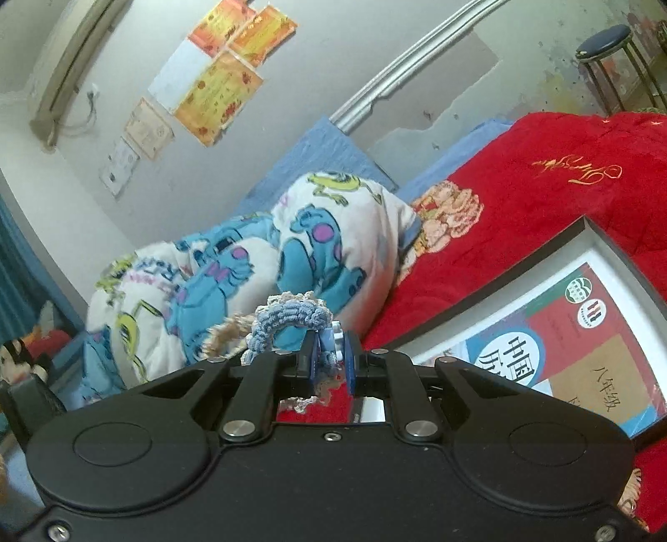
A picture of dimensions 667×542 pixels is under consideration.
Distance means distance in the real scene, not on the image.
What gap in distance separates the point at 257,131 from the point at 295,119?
16.5 cm

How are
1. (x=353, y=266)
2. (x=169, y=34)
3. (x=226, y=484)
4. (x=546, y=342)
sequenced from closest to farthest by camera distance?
1. (x=226, y=484)
2. (x=546, y=342)
3. (x=353, y=266)
4. (x=169, y=34)

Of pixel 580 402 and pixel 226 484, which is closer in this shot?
pixel 226 484

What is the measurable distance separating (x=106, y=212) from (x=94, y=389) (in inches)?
47.19

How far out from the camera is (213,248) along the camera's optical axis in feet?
2.413

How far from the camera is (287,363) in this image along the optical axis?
3.76 inches

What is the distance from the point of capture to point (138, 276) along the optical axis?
0.614 meters

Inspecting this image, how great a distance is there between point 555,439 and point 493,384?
2.9cm

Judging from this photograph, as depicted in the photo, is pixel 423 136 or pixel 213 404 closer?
pixel 213 404

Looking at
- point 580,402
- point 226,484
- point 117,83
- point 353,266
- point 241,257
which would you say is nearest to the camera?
point 226,484

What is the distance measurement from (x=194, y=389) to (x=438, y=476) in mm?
60

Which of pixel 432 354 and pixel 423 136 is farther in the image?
pixel 423 136

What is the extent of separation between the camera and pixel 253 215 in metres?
0.774

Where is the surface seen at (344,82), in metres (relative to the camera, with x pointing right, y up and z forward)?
(0.051, 0.702, 1.066)

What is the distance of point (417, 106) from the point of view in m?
1.071

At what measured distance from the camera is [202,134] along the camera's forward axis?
1.190 metres

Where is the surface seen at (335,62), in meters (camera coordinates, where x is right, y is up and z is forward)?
(0.014, 0.784, 1.037)

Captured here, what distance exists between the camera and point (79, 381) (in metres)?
0.739

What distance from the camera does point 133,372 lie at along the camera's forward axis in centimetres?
49.8

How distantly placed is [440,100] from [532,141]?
678 mm

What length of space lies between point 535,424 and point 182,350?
572 mm

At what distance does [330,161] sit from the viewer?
1179 millimetres

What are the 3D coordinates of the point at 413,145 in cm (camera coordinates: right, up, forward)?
(31.9, 46.0, 113.1)
